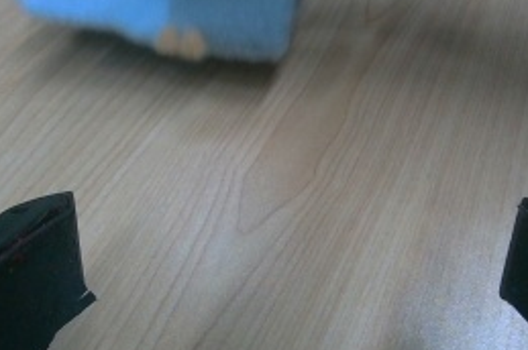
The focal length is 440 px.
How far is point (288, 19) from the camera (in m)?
0.162
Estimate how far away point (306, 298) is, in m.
0.129
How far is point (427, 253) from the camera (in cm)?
13.5
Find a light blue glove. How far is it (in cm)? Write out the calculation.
Position in the image: (204, 9)
Edge pixels: (23, 7), (296, 7)
Span in the image = 296 - 23 = 273 px
Real span ≈ 10.8 cm
Distance = focal length * real span / span in the image = 440 * 10.8 / 273 = 17.4 cm
